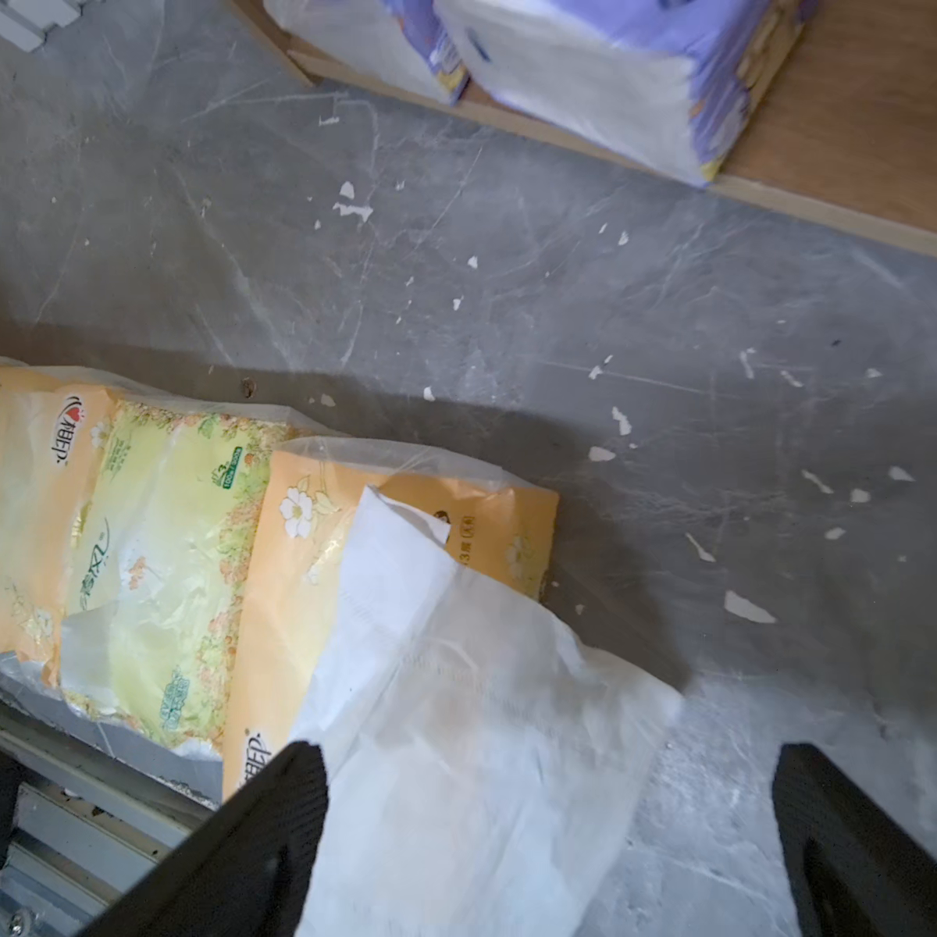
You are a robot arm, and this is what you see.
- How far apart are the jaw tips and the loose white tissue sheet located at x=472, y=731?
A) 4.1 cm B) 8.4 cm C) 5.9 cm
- C) 5.9 cm
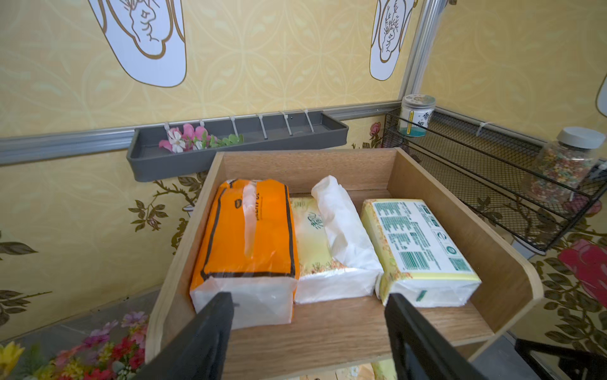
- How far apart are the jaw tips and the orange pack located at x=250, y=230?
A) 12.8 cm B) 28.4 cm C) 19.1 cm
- A) 12.8 cm
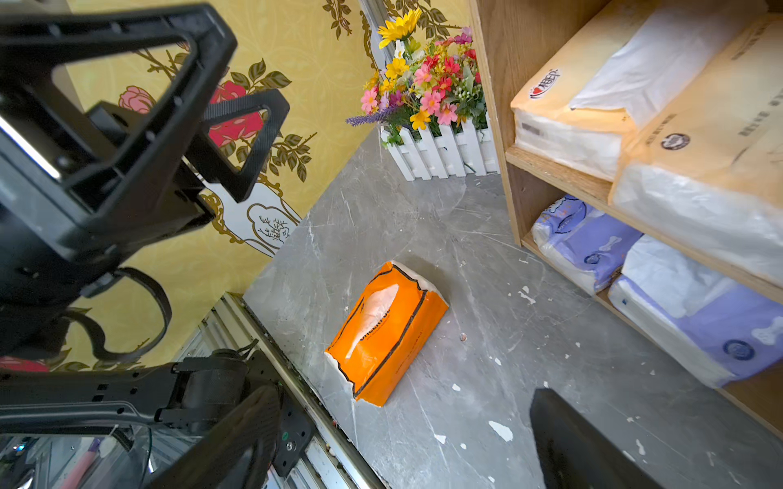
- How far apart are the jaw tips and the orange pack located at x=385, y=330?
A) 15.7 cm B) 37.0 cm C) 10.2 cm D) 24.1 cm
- D) 24.1 cm
